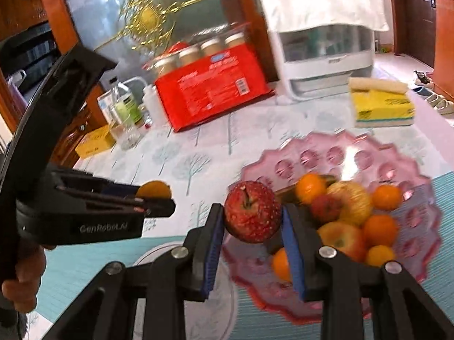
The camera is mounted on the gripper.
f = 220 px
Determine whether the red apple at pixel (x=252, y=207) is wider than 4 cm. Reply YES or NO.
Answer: NO.
